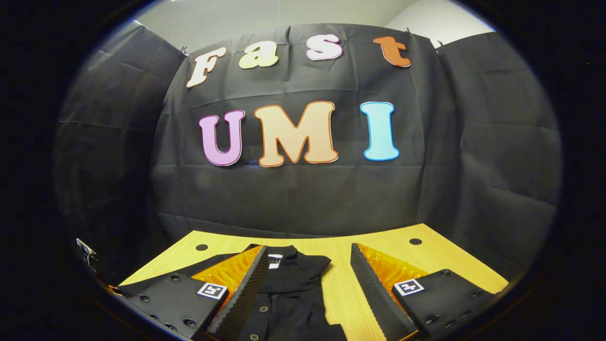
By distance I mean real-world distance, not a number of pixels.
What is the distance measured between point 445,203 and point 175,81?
6.248ft

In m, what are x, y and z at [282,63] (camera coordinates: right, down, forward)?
(-0.102, -0.630, 0.753)

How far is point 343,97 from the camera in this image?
72.6cm

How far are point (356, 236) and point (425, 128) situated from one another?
0.660 meters

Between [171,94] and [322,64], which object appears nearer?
[322,64]

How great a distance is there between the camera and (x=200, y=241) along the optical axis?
581 millimetres

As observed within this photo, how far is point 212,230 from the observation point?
0.834 m

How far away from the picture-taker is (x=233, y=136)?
2.620 ft

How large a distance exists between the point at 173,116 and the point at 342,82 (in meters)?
1.010

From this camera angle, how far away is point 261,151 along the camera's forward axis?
2.587 feet

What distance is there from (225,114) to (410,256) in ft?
3.506

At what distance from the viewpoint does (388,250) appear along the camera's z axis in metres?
0.516

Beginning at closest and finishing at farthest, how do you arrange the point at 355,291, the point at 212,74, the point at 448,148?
the point at 355,291
the point at 448,148
the point at 212,74

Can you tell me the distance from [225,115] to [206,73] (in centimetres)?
42.5

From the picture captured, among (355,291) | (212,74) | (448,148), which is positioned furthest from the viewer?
(212,74)

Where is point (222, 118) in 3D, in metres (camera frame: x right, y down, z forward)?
(-0.413, -0.311, 0.804)

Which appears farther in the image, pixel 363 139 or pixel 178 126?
pixel 178 126

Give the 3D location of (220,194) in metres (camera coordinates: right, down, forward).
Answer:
(-0.422, 0.134, 0.822)

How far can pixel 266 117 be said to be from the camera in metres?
0.769

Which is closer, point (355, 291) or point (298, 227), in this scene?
point (355, 291)

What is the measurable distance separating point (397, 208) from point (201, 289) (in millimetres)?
837

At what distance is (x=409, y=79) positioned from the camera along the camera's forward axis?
0.667m

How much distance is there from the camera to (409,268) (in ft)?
0.276
